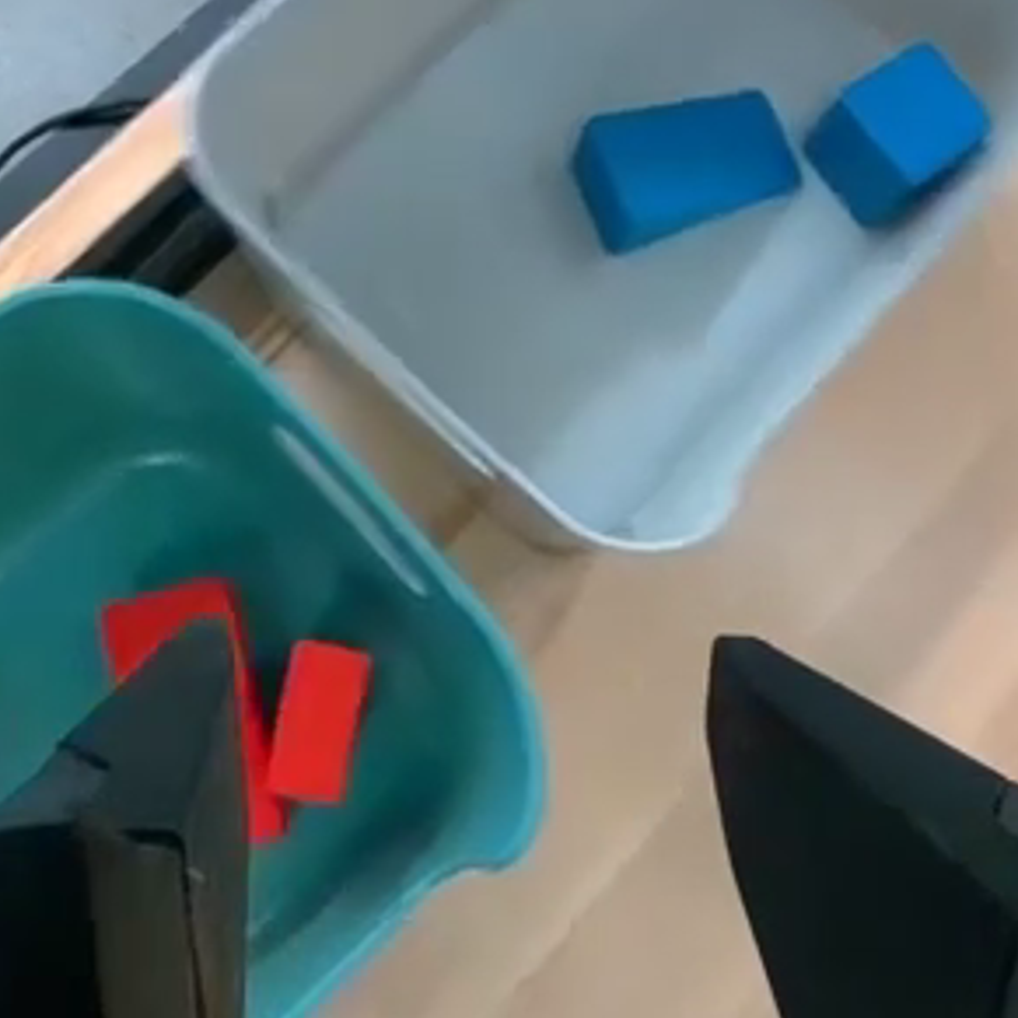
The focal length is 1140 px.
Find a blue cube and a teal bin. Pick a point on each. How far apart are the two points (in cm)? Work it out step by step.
Blue cube: pixel (897, 134), depth ≈ 28.5 cm
Teal bin: pixel (89, 463), depth ≈ 28.2 cm
Gap in the image plane ≈ 21.9 cm
Depth gap = 28.5 - 28.2 = 0.3 cm
Distance = √(gap in the image plane² + depth gap²) = √(21.9² + 0.3²) = 21.9 cm
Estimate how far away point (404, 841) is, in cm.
26.6
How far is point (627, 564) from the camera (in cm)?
29.7
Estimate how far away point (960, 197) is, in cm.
26.8
